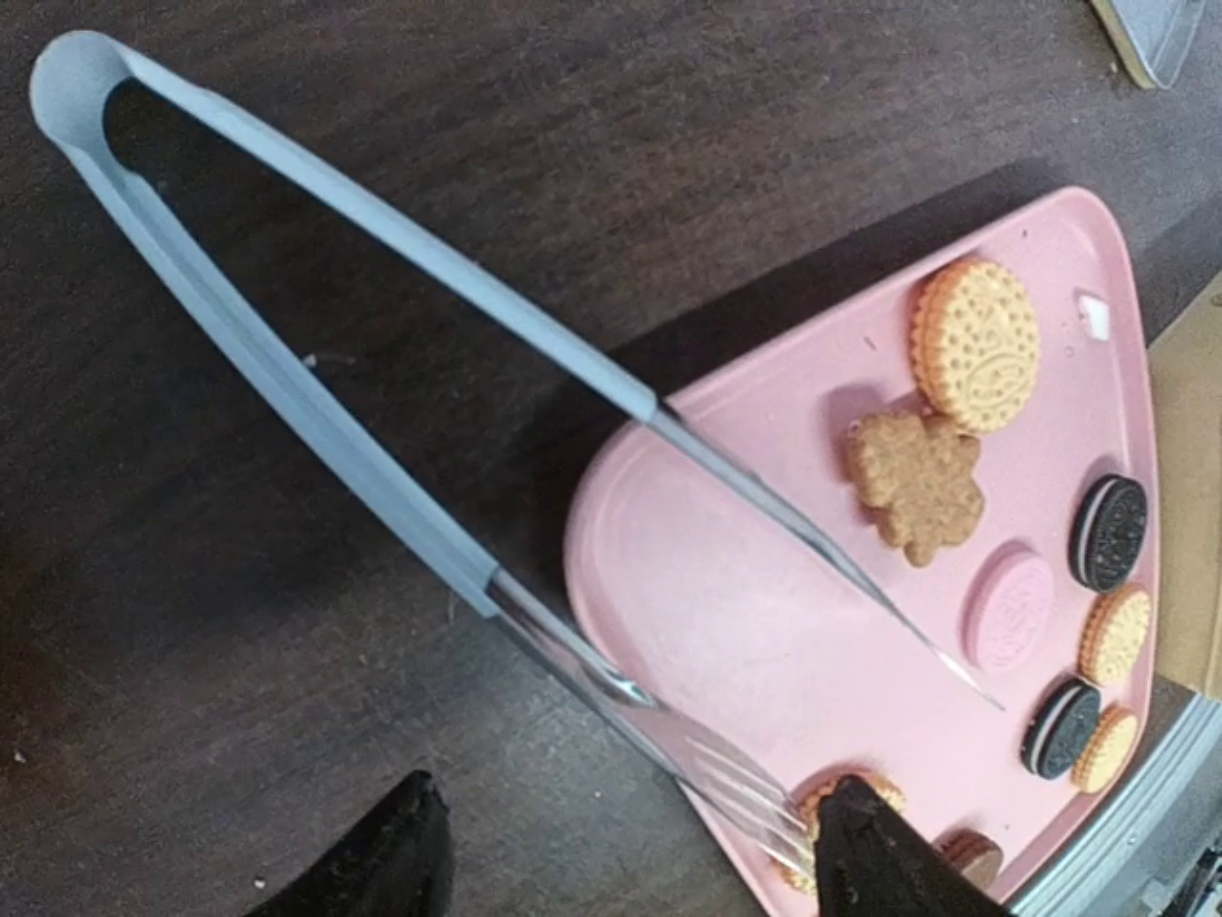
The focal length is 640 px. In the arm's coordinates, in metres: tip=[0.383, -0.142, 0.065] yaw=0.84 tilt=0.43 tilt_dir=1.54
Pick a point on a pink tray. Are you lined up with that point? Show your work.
Pink tray: pixel (690, 587)
Going straight down, the gripper lands at: (562, 682)
Gap right in the image ~ 0.030 m
Gap up in the image ~ 0.019 m
Image right, in the arm's axes = (cos(yaw), sin(yaw)) = (cos(0.84), sin(0.84)) = (0.667, 0.745)
Image up, in the arm's axes = (-sin(yaw), cos(yaw)) = (-0.745, 0.667)
Move = gap right * image right + gap up * image up = 0.030 * (0.667, 0.745) + 0.019 * (-0.745, 0.667) = (0.006, 0.035) m
New position = tip + move = (0.383, -0.142) + (0.006, 0.035) = (0.389, -0.107) m
Distance to move = sqrt(0.006**2 + 0.035**2) = 0.036 m
Lined up (within 0.02 m)? 0.036 >= 0.02, so no
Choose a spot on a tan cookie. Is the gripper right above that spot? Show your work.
Tan cookie: pixel (909, 463)
Going straight down, the gripper lands at: (562, 682)
Gap right in the image ~ 0.085 m
Gap up in the image ~ 0.047 m
Image right, in the arm's axes = (cos(yaw), sin(yaw)) = (cos(0.84), sin(0.84)) = (0.667, 0.745)
Image up, in the arm's axes = (-sin(yaw), cos(yaw)) = (-0.745, 0.667)
Move = gap right * image right + gap up * image up = 0.085 * (0.667, 0.745) + 0.047 * (-0.745, 0.667) = (0.022, 0.095) m
New position = tip + move = (0.383, -0.142) + (0.022, 0.095) = (0.405, -0.047) m
Distance to move = sqrt(0.022**2 + 0.095**2) = 0.098 m
Lined up (within 0.02 m)? 0.098 >= 0.02, so no
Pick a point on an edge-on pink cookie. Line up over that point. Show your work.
Edge-on pink cookie: pixel (1012, 602)
Going straight down, the gripper lands at: (562, 682)
Gap right in the image ~ 0.149 m
Gap up in the image ~ -0.002 m
Image right, in the arm's axes = (cos(yaw), sin(yaw)) = (cos(0.84), sin(0.84)) = (0.667, 0.745)
Image up, in the arm's axes = (-sin(yaw), cos(yaw)) = (-0.745, 0.667)
Move = gap right * image right + gap up * image up = 0.149 * (0.667, 0.745) + (-0.002) * (-0.745, 0.667) = (0.101, 0.110) m
New position = tip + move = (0.383, -0.142) + (0.101, 0.110) = (0.484, -0.032) m
Distance to move = sqrt(0.101**2 + 0.110**2) = 0.149 m
Lined up before the move (within 0.02 m)? 0.149 >= 0.02, so no
